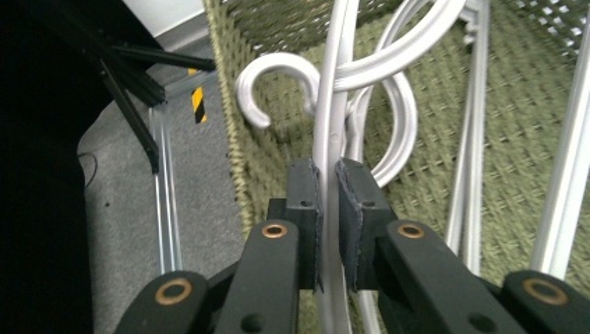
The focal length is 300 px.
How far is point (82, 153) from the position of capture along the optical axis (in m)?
1.357

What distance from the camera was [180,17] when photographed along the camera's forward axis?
4.339 ft

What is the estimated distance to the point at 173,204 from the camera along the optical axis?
109.8cm

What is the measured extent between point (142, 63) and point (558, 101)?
4.352 ft

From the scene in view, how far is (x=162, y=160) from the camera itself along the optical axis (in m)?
1.194

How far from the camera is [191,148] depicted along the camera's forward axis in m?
1.173

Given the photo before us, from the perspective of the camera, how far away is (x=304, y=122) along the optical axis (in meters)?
0.301

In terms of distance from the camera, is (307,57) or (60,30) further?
(60,30)

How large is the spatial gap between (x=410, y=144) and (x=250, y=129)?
0.391 feet

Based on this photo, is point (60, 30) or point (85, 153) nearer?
point (60, 30)

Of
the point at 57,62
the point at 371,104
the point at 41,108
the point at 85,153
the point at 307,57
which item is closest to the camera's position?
the point at 371,104

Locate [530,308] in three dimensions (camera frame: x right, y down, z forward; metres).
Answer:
(0.041, 0.025, 0.053)

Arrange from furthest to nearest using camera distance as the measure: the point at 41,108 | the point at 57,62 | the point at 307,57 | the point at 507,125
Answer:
1. the point at 41,108
2. the point at 57,62
3. the point at 307,57
4. the point at 507,125

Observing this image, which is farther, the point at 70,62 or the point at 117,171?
the point at 117,171

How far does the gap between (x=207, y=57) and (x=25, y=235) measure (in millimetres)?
917

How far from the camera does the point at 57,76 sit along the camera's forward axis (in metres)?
1.042

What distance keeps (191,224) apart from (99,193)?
1.606 ft

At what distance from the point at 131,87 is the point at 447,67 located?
4.000 ft

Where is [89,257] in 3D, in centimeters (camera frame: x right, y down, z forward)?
(-76.7, 33.9, 112.4)

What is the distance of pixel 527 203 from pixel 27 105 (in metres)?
1.417

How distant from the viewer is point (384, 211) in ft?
0.252

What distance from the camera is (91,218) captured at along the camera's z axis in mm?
1197

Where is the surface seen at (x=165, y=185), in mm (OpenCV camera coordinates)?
(-491, 69, 1144)
